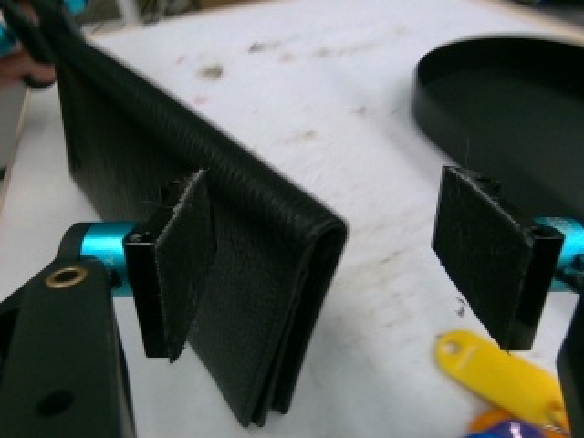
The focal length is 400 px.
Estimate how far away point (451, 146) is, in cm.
24.8
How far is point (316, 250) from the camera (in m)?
0.11
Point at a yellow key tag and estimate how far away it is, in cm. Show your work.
Pixel: (521, 387)
Endpoints: (492, 402), (516, 359)
Size in the image = √((516 − 492)² + (402 − 359)²) = 49 px
Real size ≈ 1.9 cm
Depth = focal length × real size / size in the image = 400 × 1.9 / 49 = 15.5 cm
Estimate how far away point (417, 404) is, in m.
0.15
